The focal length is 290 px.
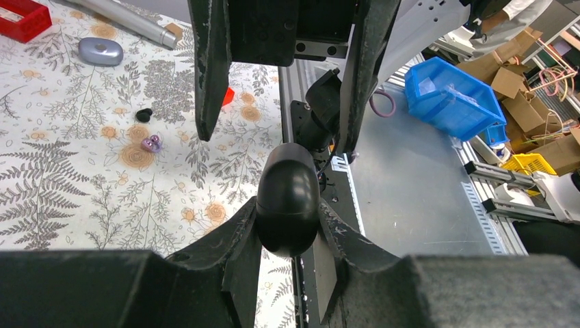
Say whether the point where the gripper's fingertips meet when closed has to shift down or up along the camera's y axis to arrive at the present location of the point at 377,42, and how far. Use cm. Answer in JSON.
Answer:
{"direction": "up", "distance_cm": 7.4}

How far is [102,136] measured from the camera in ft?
1.39

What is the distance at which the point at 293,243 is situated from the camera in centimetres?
11.2

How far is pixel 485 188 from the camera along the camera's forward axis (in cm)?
75.8

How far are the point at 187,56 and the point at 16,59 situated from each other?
260 millimetres

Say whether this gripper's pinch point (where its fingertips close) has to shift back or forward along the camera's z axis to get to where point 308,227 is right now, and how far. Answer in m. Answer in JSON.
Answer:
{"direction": "back", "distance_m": 0.040}

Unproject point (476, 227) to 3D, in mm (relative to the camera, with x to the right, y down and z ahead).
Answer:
(413, 136, 651)

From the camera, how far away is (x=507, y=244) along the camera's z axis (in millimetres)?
666

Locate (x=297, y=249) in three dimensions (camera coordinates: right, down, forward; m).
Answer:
(0.003, 0.032, 0.115)

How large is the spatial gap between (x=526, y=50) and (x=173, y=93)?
12.318ft

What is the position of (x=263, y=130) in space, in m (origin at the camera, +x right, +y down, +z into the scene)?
(-0.052, -0.069, 0.557)

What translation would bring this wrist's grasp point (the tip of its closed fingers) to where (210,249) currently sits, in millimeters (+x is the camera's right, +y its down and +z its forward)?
(-20, 4, -69)

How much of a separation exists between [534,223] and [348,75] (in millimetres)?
860

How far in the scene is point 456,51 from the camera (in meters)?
1.28

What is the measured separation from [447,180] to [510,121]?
283.5 cm

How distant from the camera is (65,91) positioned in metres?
0.44

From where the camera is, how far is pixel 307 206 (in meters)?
0.10

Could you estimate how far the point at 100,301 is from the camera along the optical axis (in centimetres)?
3.1

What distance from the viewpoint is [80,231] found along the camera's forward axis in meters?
0.35

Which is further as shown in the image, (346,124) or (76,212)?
(76,212)

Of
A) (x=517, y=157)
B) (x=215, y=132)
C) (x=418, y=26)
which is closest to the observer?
(x=418, y=26)

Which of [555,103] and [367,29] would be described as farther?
[555,103]

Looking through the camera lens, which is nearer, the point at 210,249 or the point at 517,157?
the point at 210,249

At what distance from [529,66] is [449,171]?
10.195 feet

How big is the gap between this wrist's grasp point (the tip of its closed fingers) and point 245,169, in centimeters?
35.2

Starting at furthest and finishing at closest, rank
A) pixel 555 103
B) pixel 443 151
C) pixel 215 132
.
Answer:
1. pixel 555 103
2. pixel 443 151
3. pixel 215 132

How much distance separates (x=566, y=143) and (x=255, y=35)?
322.7 cm
